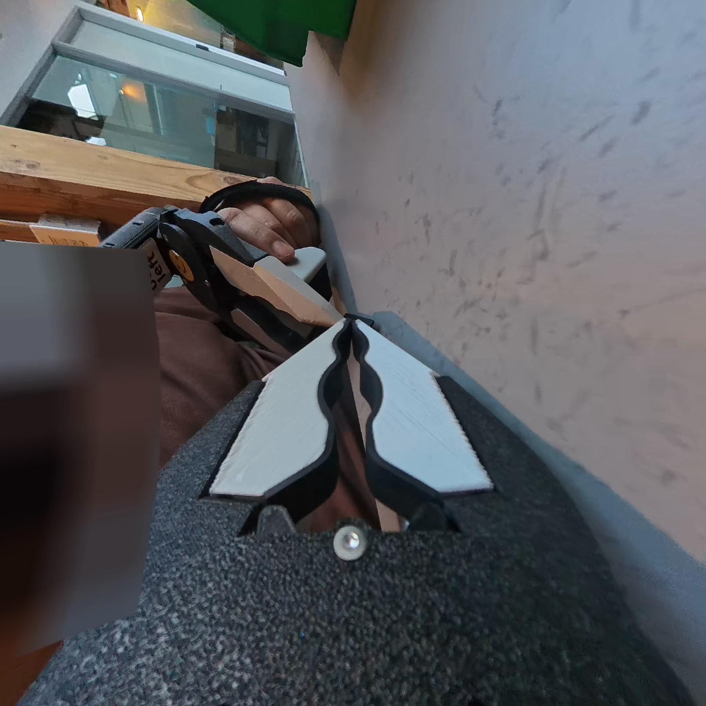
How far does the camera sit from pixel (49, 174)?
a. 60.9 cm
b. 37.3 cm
a.
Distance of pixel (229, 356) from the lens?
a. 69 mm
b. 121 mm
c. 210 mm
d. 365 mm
d.
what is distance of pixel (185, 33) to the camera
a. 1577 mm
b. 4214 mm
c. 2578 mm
b.
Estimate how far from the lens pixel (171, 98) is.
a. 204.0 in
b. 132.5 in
b.
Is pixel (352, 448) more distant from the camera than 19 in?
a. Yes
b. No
b.
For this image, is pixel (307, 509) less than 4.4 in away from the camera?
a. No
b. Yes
b.
